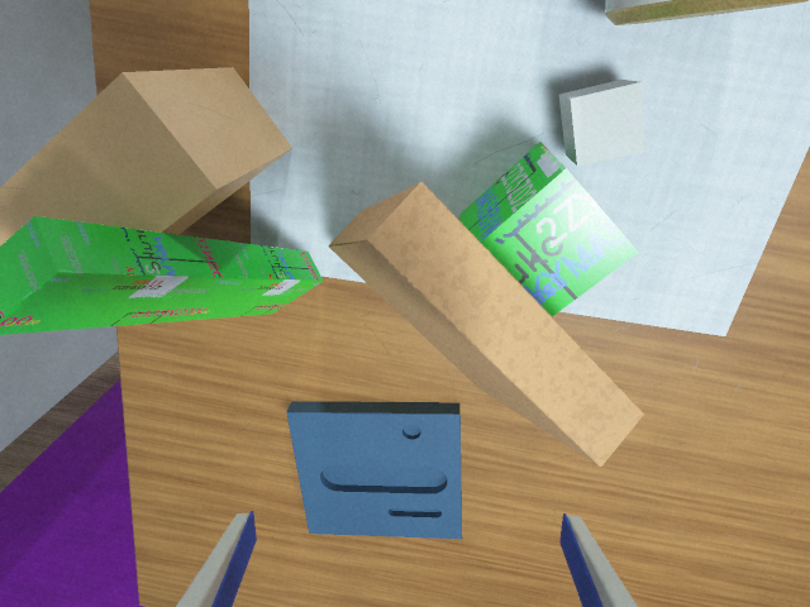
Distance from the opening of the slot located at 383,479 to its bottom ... 0.006 m
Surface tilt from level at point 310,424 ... 0 deg
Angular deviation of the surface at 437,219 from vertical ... 62 deg
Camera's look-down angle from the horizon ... 64 deg
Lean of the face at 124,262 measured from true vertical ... 0 deg
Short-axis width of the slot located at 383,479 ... 0.024 m
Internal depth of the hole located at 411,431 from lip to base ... 0.004 m
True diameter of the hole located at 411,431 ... 0.012 m
